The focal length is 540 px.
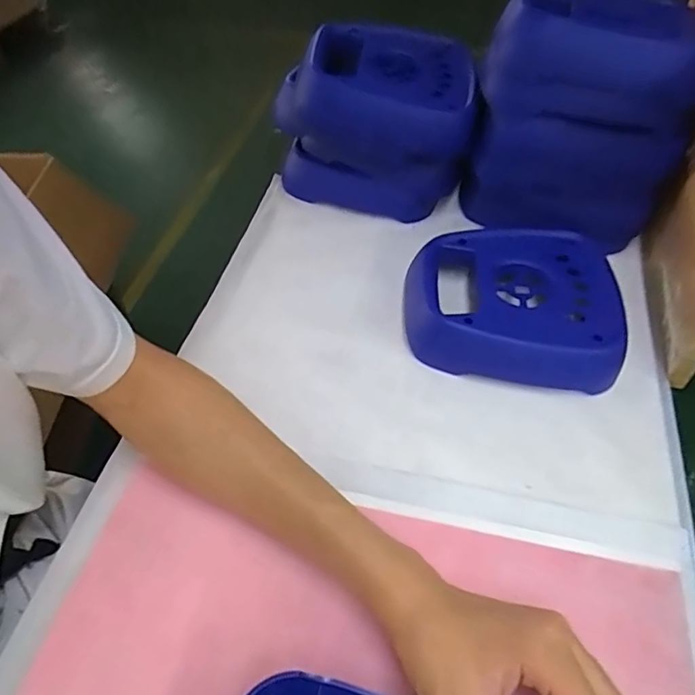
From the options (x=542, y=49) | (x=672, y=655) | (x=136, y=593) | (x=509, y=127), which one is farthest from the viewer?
(x=509, y=127)

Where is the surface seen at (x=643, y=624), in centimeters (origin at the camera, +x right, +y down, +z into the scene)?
(17.4, 16.3, 31.9)

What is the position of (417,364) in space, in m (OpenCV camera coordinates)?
(0.058, 0.014, 0.450)

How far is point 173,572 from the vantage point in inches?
14.01

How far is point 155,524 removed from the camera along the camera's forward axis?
365mm

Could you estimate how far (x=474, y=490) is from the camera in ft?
1.24

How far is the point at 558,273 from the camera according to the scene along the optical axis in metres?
0.47

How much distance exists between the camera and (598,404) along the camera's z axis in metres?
0.42

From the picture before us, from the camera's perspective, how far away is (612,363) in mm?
410

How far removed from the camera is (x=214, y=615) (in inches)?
13.65

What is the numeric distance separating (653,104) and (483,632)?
41.7cm

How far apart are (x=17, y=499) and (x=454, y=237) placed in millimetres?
402

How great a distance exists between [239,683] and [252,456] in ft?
0.44

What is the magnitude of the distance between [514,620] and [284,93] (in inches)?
19.91

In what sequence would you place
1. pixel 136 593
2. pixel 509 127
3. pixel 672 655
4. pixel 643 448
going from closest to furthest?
pixel 672 655, pixel 136 593, pixel 643 448, pixel 509 127

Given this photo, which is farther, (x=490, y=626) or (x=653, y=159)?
(x=653, y=159)

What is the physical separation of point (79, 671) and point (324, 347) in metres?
0.28

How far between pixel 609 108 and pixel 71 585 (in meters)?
0.53

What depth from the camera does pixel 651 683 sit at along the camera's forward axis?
0.30 metres

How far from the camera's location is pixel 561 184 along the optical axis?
1.645 ft

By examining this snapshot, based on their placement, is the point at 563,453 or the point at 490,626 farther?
the point at 563,453

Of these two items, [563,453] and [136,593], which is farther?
[563,453]

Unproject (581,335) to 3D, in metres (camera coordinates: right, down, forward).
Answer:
(0.182, -0.009, 0.420)
